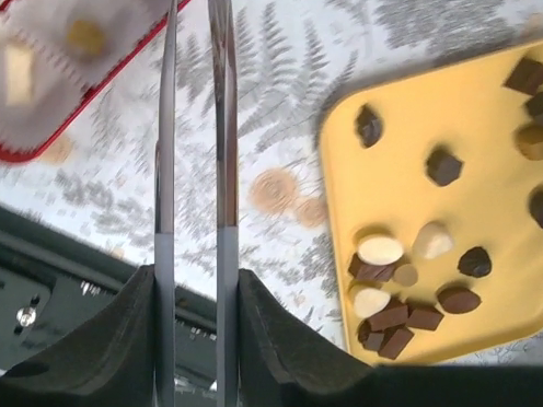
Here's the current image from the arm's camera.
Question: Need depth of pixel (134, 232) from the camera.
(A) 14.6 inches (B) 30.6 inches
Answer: A

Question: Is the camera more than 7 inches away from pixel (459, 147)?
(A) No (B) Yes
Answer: B

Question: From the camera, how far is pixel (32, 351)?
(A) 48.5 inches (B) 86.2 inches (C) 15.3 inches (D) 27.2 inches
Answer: C

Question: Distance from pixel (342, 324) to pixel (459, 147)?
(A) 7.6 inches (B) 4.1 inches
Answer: A

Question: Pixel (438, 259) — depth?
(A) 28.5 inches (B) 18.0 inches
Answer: B

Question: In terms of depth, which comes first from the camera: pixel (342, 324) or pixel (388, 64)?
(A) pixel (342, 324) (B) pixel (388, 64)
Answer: B

